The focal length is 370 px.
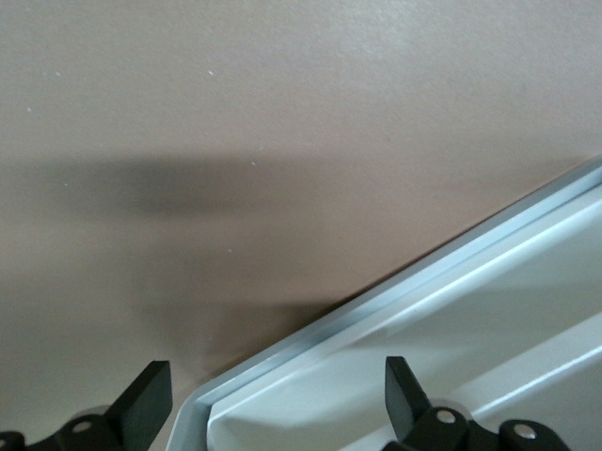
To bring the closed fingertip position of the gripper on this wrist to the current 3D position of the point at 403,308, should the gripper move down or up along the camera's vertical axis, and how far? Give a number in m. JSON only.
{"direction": "up", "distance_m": 0.021}

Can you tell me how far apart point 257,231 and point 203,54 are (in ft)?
0.293

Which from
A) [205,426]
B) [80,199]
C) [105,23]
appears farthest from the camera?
[205,426]

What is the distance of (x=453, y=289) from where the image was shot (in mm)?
185

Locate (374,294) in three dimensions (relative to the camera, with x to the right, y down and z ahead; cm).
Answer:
(3.9, 3.6, 20.0)

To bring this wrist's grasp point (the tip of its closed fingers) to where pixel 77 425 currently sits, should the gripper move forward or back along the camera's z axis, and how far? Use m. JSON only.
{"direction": "back", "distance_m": 0.062}

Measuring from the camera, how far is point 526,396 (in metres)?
0.179

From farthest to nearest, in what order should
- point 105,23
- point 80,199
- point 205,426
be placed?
point 205,426 → point 80,199 → point 105,23

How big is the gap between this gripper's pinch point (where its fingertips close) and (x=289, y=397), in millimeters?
52

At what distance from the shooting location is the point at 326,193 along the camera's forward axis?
191 mm

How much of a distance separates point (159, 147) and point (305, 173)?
0.073 m

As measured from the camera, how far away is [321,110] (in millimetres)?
176

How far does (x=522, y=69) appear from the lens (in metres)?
0.173

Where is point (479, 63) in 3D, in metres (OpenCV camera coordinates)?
(0.083, -0.079, 0.171)

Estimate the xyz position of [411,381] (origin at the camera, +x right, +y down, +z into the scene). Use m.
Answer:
(0.038, 0.053, 0.128)

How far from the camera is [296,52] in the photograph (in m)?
0.166

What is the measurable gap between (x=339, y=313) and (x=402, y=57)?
135 millimetres

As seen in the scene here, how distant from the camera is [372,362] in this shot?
7.75 inches

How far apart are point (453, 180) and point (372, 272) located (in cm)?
6.7

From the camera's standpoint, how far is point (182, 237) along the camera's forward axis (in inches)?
7.71

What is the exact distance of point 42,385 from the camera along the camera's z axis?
22.8cm

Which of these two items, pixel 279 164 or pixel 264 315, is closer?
pixel 279 164

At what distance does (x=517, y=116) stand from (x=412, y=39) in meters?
0.066

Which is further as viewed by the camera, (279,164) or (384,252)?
(384,252)

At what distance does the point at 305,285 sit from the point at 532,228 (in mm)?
122

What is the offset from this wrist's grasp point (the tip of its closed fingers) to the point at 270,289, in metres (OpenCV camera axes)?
(-0.009, -0.028, 0.046)
